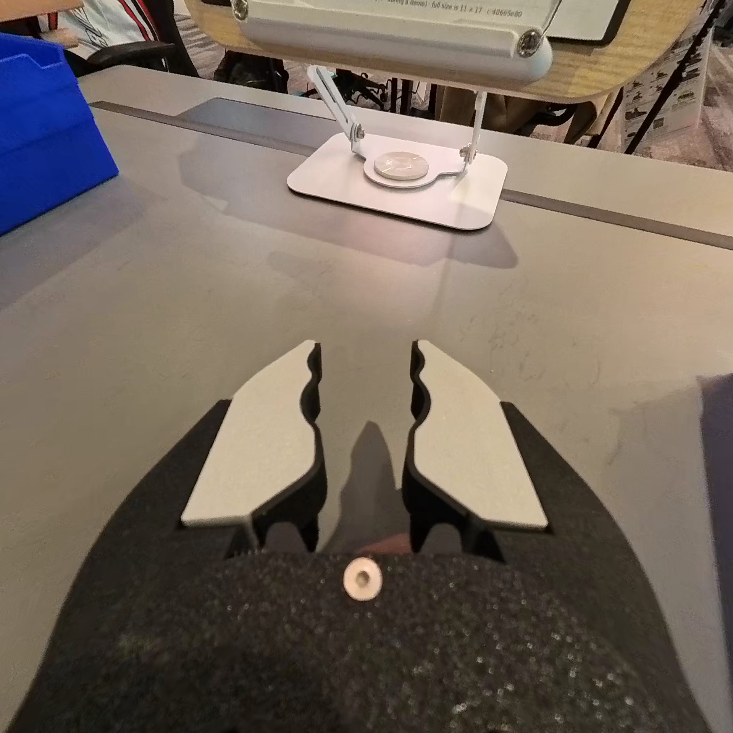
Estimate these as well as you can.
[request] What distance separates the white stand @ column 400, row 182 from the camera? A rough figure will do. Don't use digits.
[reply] thirty-three centimetres
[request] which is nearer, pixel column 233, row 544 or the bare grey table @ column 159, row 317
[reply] pixel column 233, row 544
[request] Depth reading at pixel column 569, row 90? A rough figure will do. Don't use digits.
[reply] nineteen centimetres
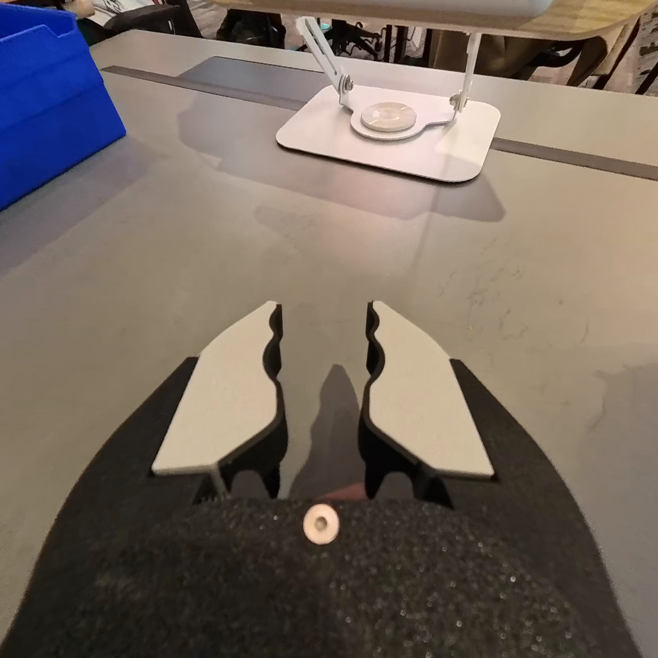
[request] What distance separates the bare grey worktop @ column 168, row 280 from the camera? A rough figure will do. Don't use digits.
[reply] twenty-three centimetres
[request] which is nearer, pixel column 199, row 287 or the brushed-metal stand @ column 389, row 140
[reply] pixel column 199, row 287
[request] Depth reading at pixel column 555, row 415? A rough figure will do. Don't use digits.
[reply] sixteen centimetres
